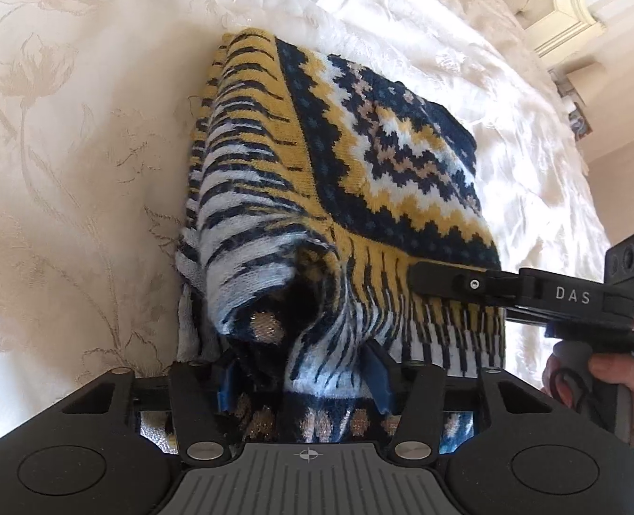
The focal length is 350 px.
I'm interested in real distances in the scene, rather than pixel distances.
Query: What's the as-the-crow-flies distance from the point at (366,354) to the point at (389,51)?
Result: About 32.2cm apart.
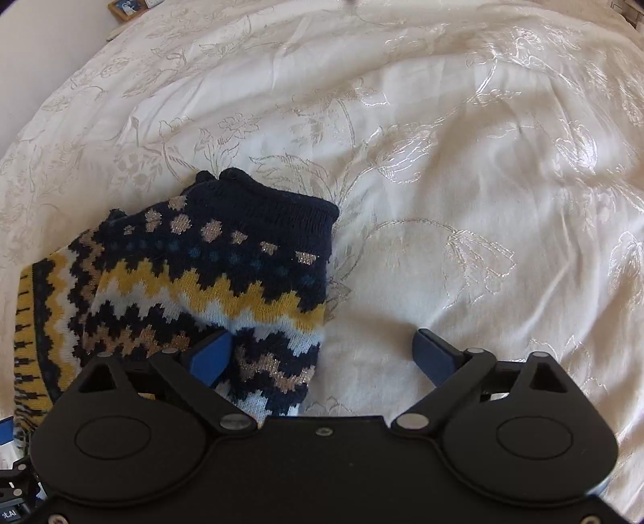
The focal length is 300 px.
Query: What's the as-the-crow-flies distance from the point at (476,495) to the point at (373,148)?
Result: About 17.5cm apart.
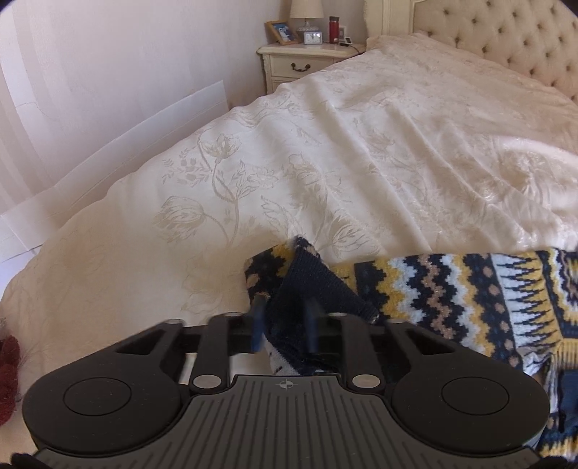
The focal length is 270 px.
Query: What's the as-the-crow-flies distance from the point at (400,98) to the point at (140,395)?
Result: About 60.4cm apart.
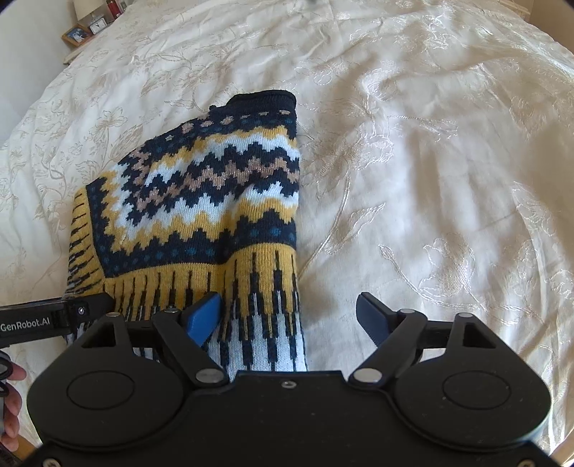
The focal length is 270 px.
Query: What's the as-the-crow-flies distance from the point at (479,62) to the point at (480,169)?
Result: About 20.7cm apart.
